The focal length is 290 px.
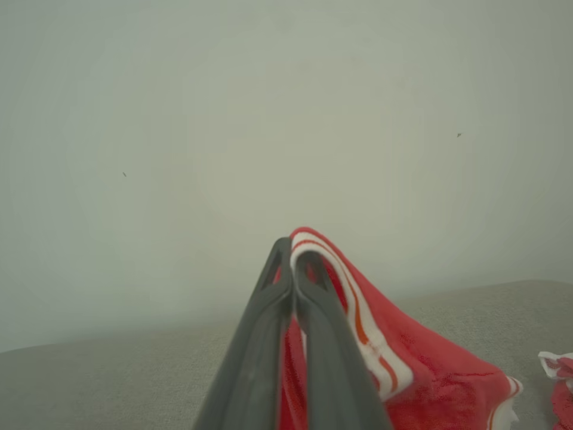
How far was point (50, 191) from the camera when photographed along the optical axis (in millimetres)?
575

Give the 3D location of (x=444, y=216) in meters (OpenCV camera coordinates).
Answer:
(0.284, 0.002, 0.504)

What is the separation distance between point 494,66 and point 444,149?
136 mm

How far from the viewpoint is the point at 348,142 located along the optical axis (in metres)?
0.49

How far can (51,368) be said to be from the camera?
42.8 centimetres

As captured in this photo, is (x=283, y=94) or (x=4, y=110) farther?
(x=4, y=110)

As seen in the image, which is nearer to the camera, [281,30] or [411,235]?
[281,30]

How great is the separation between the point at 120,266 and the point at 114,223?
93 millimetres

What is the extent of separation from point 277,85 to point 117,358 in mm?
480

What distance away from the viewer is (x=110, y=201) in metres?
0.57

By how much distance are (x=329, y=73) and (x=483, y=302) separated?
40.6 centimetres

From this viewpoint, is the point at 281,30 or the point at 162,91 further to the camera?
the point at 162,91

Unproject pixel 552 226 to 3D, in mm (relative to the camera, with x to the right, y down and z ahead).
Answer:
(482, 18, 485)

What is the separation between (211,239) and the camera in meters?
0.57

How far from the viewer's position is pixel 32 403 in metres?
0.36

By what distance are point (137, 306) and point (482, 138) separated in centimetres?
74.3

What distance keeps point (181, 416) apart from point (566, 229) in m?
0.68

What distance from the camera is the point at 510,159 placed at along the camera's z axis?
464mm

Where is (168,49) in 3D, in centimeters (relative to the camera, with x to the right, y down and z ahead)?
(-18.3, -25.5, 47.4)

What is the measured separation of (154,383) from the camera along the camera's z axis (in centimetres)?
35.5

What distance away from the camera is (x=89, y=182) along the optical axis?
56.0 cm
